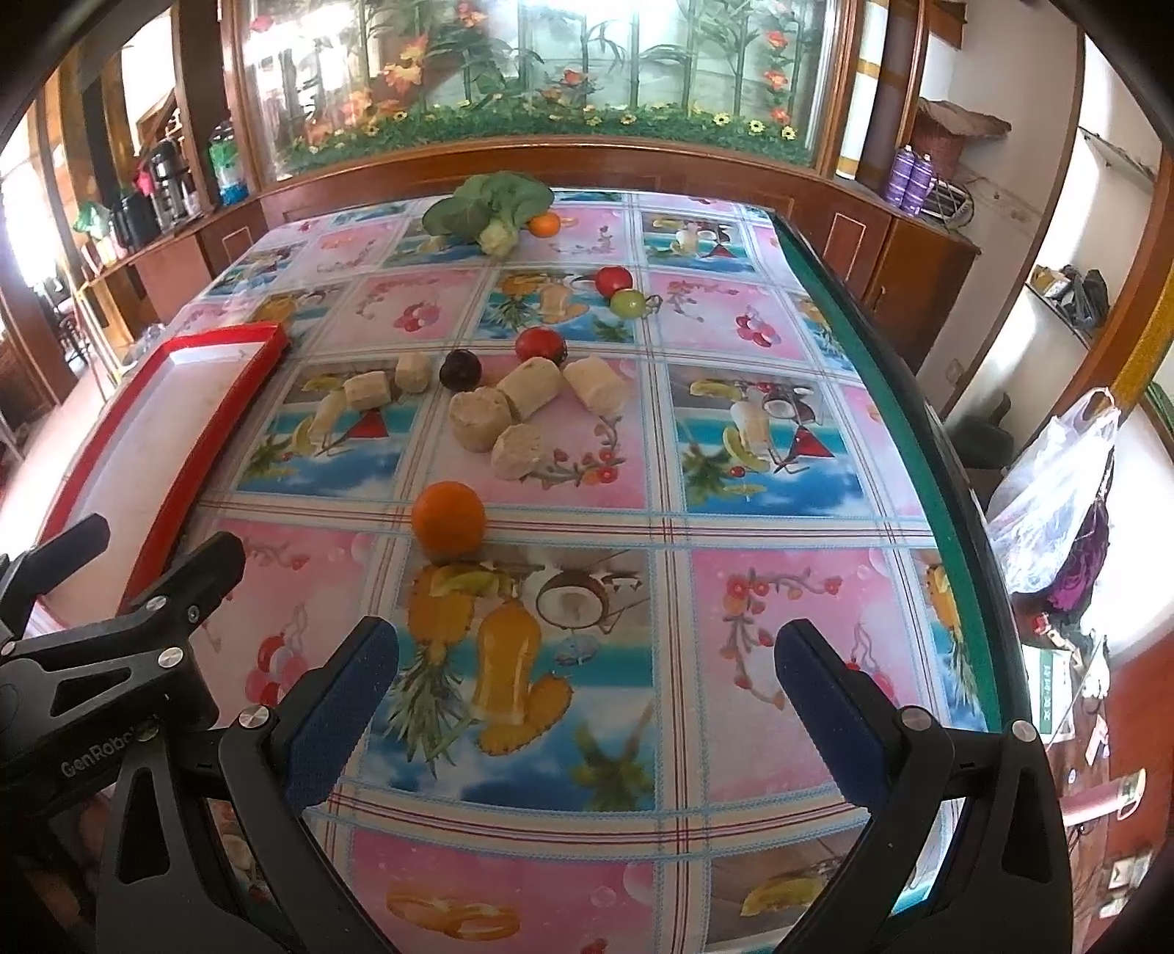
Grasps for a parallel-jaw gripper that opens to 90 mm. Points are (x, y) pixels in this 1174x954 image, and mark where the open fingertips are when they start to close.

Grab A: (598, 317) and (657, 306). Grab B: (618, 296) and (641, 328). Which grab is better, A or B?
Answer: A

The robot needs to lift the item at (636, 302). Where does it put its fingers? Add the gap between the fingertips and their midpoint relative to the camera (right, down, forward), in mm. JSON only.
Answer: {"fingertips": [[588, 310], [668, 313]], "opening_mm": 65, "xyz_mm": [37, -144, 342]}

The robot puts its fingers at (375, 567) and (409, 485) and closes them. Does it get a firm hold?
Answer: No

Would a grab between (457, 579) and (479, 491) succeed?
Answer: Yes

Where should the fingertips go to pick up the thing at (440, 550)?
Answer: [[459, 475], [463, 596]]

